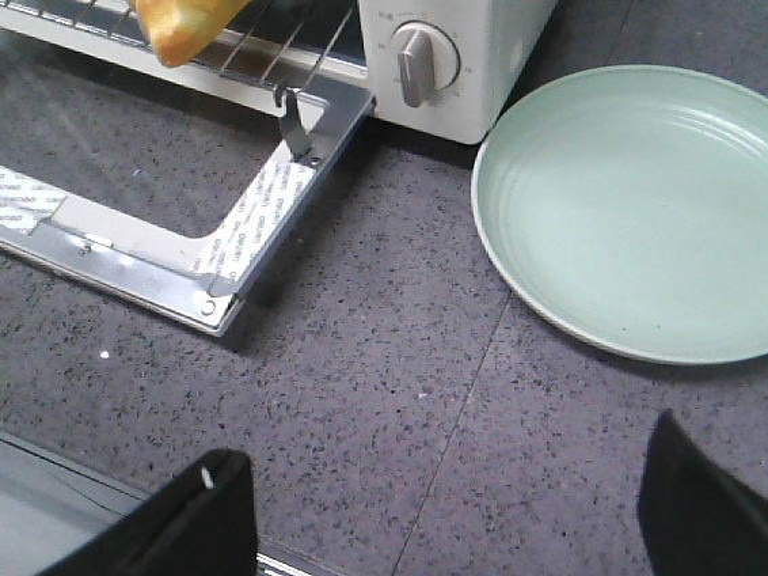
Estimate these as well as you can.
### What horizontal-and-vertical displacement aligns the gripper with the bread @ column 179, row 27?
A. left 12.2 centimetres / down 8.4 centimetres
B. right 12.2 centimetres / down 8.4 centimetres
C. left 12.2 centimetres / up 8.4 centimetres
D. right 12.2 centimetres / up 8.4 centimetres
C.

### Give the horizontal offset in the image from the fingertips to the plate @ column 658, row 207.
A. left 12.1 centimetres
B. right 12.1 centimetres
B.

### Give the along-axis distance from the fingertip plane to the bread @ column 179, row 27.
A. 14.6 centimetres
B. 8.7 centimetres
C. 24.4 centimetres
C.

